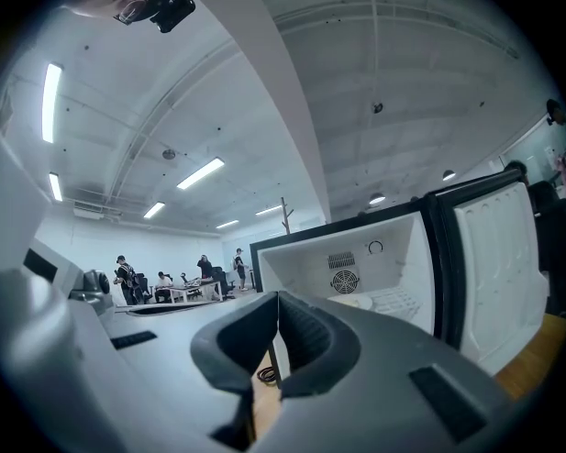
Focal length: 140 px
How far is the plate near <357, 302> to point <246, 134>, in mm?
2934mm.

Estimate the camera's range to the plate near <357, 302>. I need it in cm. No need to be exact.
33cm.

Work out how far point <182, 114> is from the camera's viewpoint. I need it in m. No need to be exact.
1.50m.

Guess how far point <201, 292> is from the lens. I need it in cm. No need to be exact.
354cm.

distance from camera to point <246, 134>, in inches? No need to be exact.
91in.

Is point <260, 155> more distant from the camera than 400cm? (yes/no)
No.

